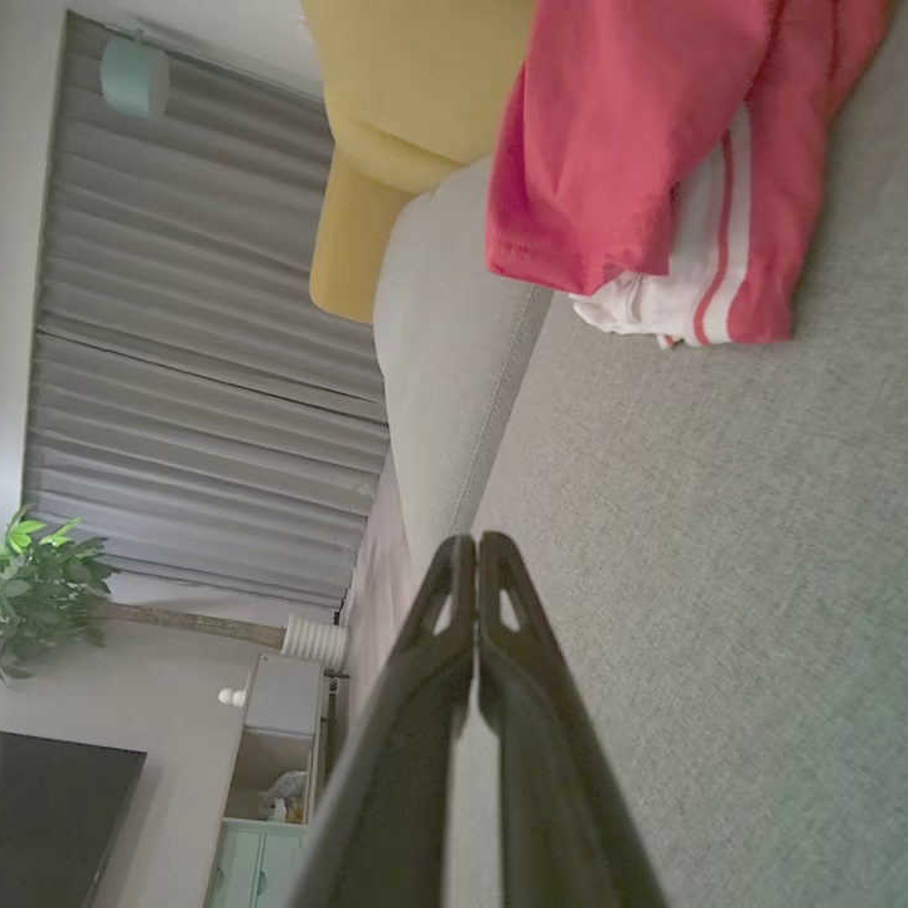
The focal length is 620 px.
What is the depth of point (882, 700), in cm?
12.8
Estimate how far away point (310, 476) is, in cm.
388.0
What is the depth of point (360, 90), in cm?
109.4
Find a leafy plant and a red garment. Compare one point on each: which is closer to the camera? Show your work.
Leafy plant: pixel (35, 578), depth: about 298.1 cm
Red garment: pixel (641, 73), depth: about 18.9 cm
Comparison: 18.9 < 298.1
Closer: red garment
